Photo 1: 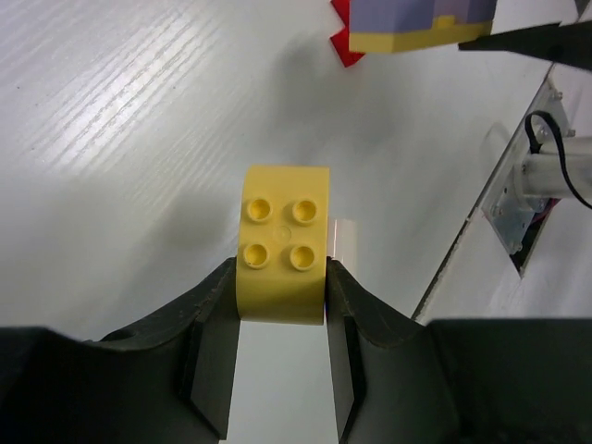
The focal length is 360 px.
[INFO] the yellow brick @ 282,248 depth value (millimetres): 127
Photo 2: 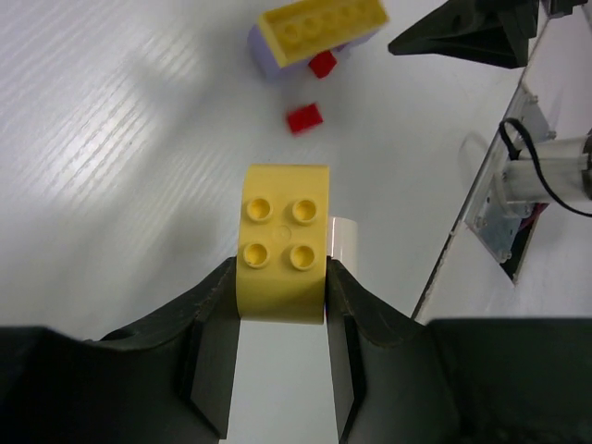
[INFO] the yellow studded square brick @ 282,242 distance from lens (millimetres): 127
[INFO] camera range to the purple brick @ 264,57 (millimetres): 237
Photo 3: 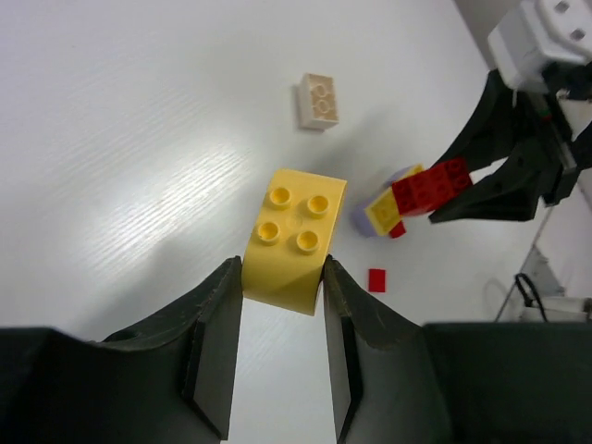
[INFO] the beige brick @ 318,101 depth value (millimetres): 345
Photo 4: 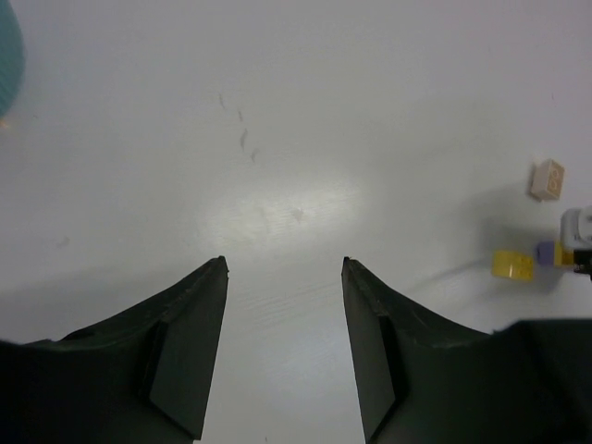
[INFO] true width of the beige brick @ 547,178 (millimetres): 43
